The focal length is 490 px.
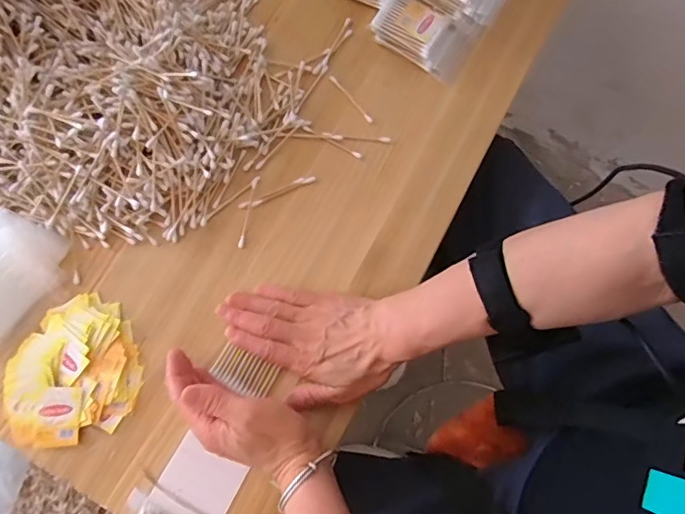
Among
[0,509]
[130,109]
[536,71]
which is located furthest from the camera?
[536,71]

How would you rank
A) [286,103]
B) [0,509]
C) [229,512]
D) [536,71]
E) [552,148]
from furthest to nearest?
[552,148] → [536,71] → [0,509] → [286,103] → [229,512]

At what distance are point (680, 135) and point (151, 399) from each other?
0.837 meters

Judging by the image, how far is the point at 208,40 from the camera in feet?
1.651

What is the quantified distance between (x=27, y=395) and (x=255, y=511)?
220 millimetres

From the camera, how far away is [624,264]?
0.300 meters

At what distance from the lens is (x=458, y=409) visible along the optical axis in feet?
2.928

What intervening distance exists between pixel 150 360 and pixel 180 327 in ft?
0.126

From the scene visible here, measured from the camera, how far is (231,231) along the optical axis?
0.474 m

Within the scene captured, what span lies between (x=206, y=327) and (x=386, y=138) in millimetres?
257

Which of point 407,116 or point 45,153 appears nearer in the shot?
point 45,153

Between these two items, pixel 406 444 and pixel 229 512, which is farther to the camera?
pixel 406 444

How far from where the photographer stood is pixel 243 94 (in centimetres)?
50.1

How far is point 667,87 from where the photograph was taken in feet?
2.338

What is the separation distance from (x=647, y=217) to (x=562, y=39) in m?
0.541

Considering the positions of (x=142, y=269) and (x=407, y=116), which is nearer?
(x=142, y=269)

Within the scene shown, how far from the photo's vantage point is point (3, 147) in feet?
1.468

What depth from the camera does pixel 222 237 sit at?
0.471 metres

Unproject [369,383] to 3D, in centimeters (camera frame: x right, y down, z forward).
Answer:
(2.2, 10.6, 41.5)

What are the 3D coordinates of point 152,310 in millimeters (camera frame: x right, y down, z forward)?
(-176, 50, 451)

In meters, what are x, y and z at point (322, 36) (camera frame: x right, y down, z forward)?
(-0.022, -0.236, 0.529)

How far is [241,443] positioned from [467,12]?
44.7cm

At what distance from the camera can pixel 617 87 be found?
29.76 inches
